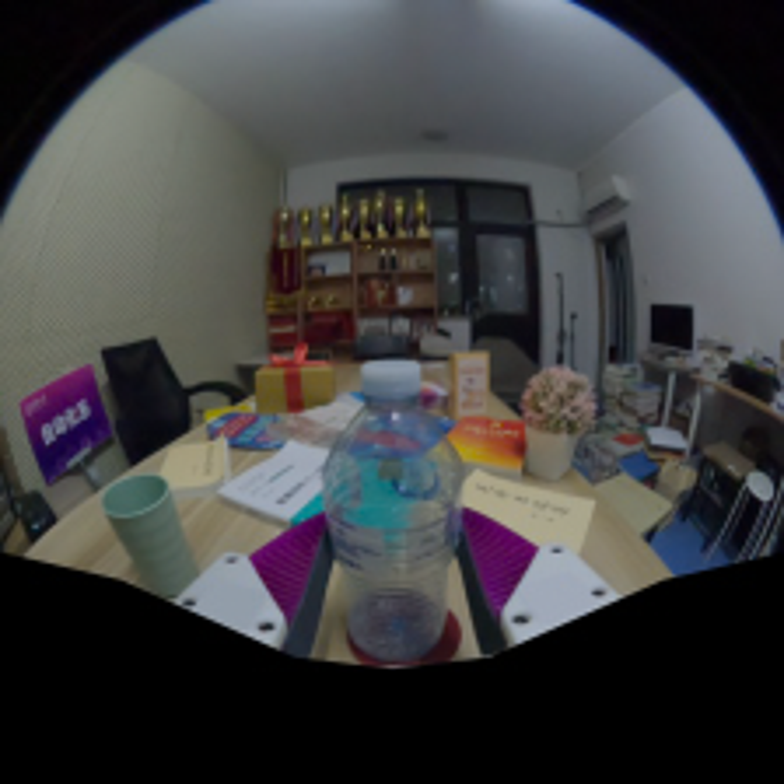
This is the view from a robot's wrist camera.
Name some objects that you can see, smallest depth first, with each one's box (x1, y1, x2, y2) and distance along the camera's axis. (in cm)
1. white booklet: [217, 441, 329, 522], 41.0 cm
2. orange book: [448, 416, 525, 469], 52.8 cm
3. gold gift box: [256, 360, 336, 413], 73.3 cm
4. black office chair: [102, 340, 248, 466], 116.9 cm
5. black office chair: [354, 332, 410, 360], 232.8 cm

